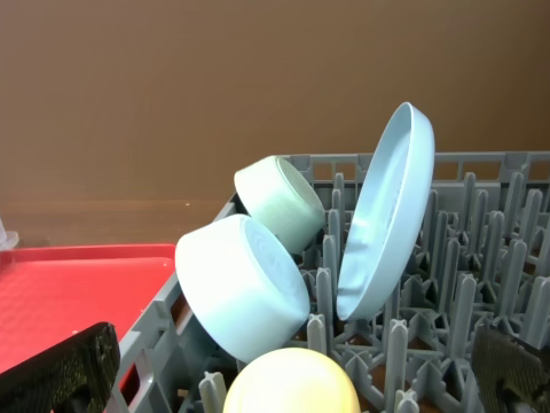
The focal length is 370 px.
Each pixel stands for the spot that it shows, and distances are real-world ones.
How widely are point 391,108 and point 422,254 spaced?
0.797 ft

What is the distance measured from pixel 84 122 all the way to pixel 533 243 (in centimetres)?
70.2

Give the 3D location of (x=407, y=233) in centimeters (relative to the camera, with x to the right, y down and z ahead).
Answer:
(8.4, 1.7, 23.0)

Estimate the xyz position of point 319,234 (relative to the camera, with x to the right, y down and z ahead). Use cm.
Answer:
(5.1, 3.2, 42.3)

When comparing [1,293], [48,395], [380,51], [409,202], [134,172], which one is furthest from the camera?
[134,172]

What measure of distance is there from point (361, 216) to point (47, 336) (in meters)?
0.344

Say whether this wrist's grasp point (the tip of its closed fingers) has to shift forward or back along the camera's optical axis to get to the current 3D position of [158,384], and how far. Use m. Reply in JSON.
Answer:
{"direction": "forward", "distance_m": 0.153}

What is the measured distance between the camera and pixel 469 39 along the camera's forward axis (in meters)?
0.499

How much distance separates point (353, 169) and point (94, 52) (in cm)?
44.7

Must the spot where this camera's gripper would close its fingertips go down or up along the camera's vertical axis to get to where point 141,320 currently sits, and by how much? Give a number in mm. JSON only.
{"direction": "down", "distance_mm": 39}

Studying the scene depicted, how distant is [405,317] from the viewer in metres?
0.343

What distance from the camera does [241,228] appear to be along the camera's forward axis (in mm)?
276

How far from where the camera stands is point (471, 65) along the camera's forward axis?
51.2cm

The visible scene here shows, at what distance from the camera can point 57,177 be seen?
2.342ft

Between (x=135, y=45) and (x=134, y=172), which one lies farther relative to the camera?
(x=134, y=172)

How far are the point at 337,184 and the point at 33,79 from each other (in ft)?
1.756

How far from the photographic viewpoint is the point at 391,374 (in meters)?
0.242

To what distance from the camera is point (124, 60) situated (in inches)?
23.51

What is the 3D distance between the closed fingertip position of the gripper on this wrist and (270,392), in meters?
0.081

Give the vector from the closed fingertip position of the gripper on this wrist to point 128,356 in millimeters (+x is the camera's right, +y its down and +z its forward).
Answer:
(-91, 54, 128)

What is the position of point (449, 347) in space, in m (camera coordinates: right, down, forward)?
(0.141, 0.113, 0.291)

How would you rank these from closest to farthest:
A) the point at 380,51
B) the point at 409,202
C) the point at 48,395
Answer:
the point at 48,395
the point at 409,202
the point at 380,51

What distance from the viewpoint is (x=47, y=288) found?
1.518ft

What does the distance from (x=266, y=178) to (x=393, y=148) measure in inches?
5.18

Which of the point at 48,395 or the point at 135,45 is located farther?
the point at 135,45

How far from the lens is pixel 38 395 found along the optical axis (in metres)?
0.069

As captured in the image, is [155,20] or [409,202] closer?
[409,202]
